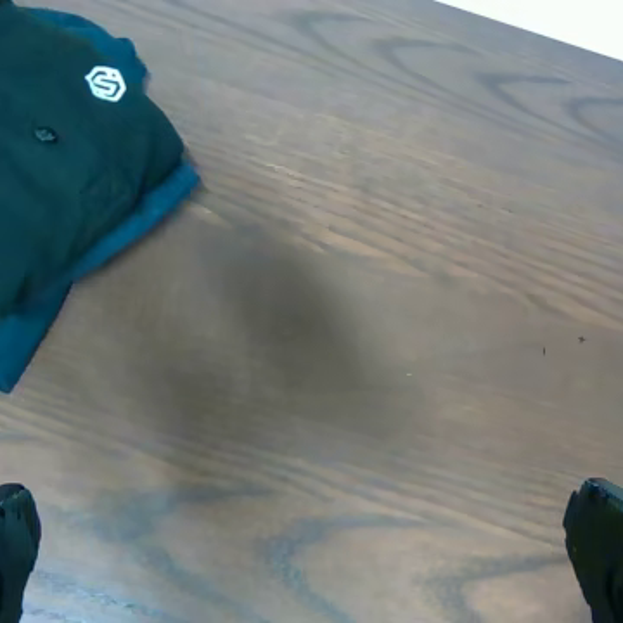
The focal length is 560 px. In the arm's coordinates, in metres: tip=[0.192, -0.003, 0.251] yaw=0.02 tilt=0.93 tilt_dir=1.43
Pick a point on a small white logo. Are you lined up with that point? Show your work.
Small white logo: pixel (106, 80)
Spot straight below the gripper: (203, 564)
Offset right in the image ≈ -0.085 m
Offset up in the image ≈ 0.255 m
Image right, in the arm's axes = (cos(yaw), sin(yaw)) = (cos(0.02), sin(0.02)) = (1.000, 0.020)
Image up, in the arm's axes = (-sin(yaw), cos(yaw)) = (-0.020, 1.000)
Move = offset right × image right + offset up × image up = -0.085 × (1.000, 0.020) + 0.255 × (-0.020, 1.000) = (-0.090, 0.253) m
New position = tip + move = (0.192, -0.003) + (-0.090, 0.253) = (0.102, 0.250) m
Distance to move = √((-0.090)² + 0.253²) = 0.269 m
Lined up (within 0.02 m)? 0.269 ≥ 0.02, so no
